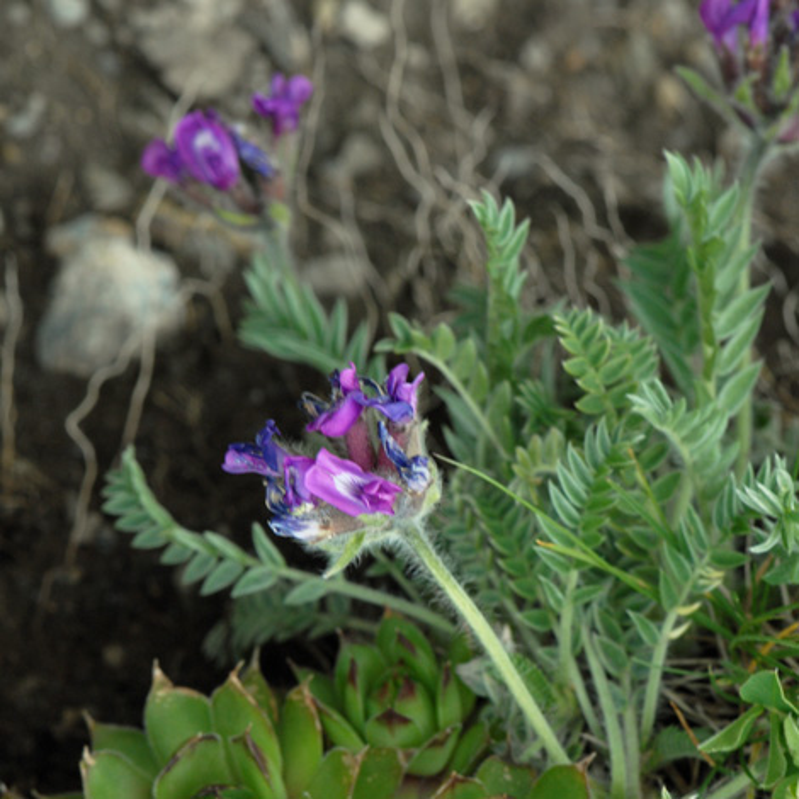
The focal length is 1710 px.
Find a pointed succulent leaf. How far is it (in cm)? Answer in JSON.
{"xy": [250, 719], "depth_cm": 27.9}
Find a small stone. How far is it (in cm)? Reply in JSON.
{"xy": [104, 298], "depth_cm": 37.3}
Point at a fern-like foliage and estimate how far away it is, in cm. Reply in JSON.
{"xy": [230, 566], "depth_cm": 30.1}
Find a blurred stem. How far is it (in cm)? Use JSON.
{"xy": [483, 636], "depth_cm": 24.8}
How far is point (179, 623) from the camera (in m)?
0.348
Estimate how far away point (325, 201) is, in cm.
39.6
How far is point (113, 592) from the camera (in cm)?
35.2
